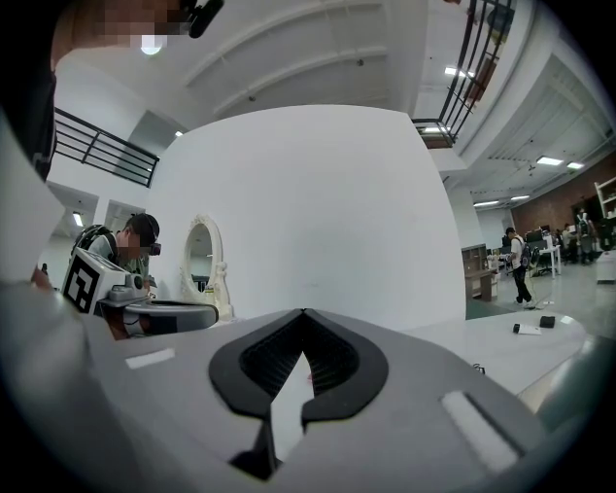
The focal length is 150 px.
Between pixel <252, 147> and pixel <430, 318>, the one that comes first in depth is pixel <430, 318>.
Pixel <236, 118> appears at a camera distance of 122 cm.
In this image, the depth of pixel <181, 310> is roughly 12 cm.
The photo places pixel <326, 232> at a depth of 78 cm.
